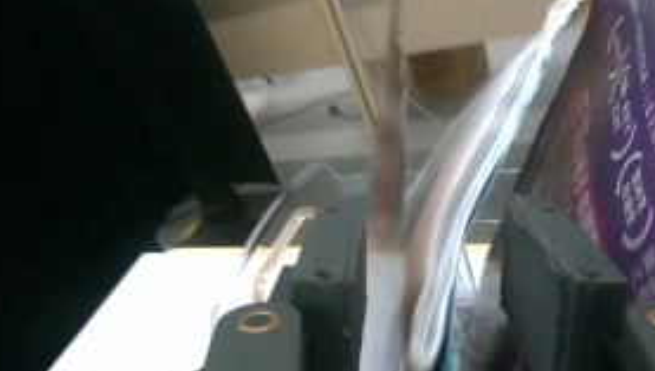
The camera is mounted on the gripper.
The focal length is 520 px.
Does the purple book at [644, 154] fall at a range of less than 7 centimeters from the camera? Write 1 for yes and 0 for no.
0
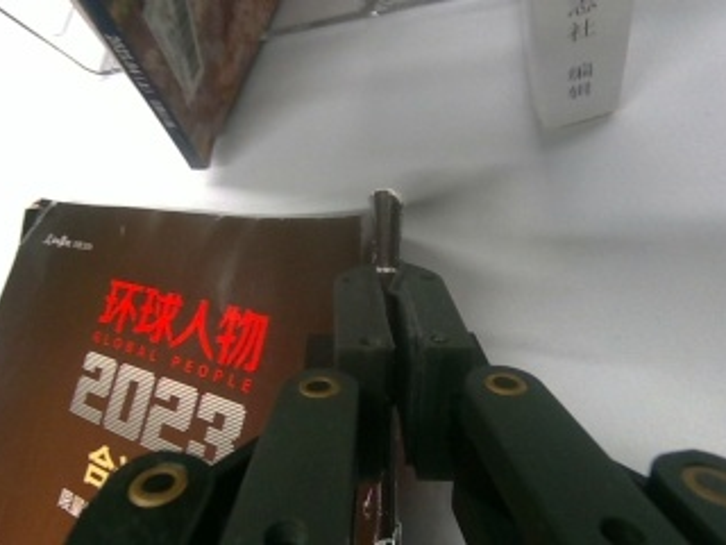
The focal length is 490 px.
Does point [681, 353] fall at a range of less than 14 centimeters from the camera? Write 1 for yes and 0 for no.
1
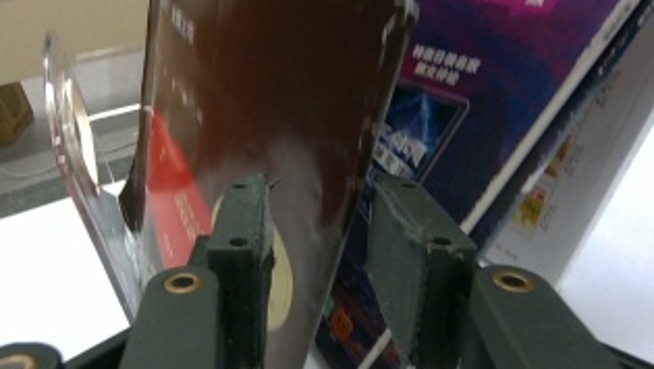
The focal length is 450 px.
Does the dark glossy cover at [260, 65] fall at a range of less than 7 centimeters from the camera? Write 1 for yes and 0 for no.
0
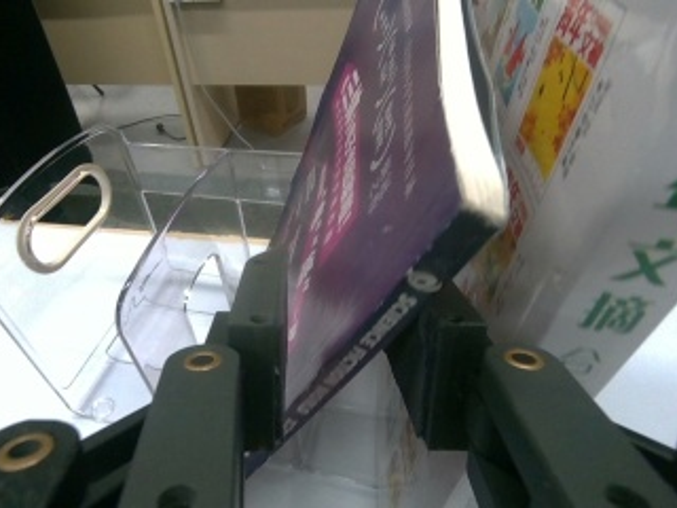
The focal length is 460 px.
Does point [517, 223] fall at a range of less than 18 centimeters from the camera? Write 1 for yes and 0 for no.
1
